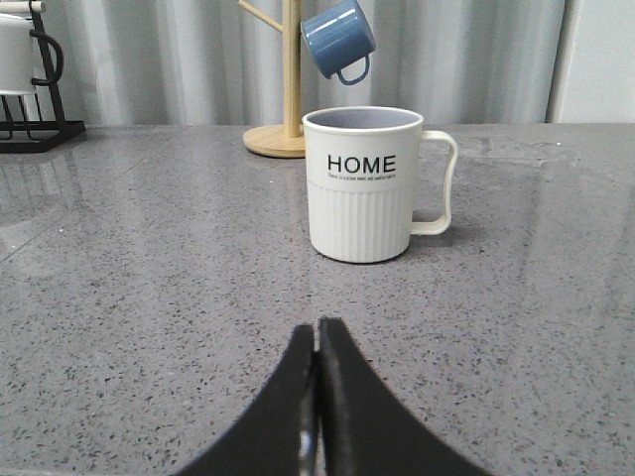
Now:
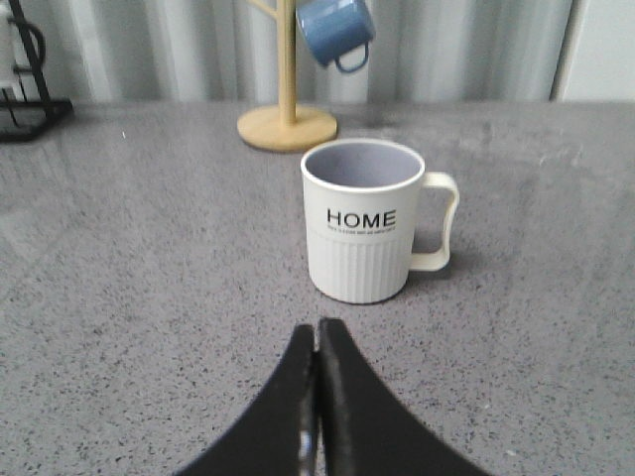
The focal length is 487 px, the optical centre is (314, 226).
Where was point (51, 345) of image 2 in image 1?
[46, 294]
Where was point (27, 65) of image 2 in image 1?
[44, 80]
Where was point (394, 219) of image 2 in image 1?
[394, 165]
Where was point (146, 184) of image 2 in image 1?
[151, 180]
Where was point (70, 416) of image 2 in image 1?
[61, 348]
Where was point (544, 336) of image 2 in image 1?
[550, 287]
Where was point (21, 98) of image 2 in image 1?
[36, 117]
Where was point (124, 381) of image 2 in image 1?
[118, 320]
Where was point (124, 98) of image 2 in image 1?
[134, 124]
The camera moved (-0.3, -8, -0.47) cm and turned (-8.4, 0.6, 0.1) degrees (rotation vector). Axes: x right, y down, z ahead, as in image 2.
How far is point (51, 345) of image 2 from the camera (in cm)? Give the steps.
In image 1: (46, 294)
Lens distortion: small
With the camera's turn undone = (46, 294) rotated by (8.4, -0.6, -0.1) degrees = (42, 223)
Parallax in y = 223 − 345 = -122 px
Pixels from centre = 223 − 226 = -3 px
Depth = (focal length × move down − pixels from centre × move ahead) / parallax = (487 × (-8) − (-3) × (-0.47)) / (-122) = (-3896 − 1.41) / (-122) = -3897.41 / (-122) = 31.9 cm
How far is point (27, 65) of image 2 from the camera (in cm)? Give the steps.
In image 1: (44, 80)
Lens distortion: small
With the camera's turn undone = (44, 80) rotated by (8.4, -0.6, -0.1) degrees = (21, -3)
Parallax in y = -3 − 65 = -68 px
Pixels from centre = -3 − 226 = -229 px
Depth = (focal length × move down − pixels from centre × move ahead) / parallax = (487 × (-8) − (-229) × (-0.47)) / (-68) = (-3896 − 107.63) / (-68) = -4003.63 / (-68) = 58.9 cm
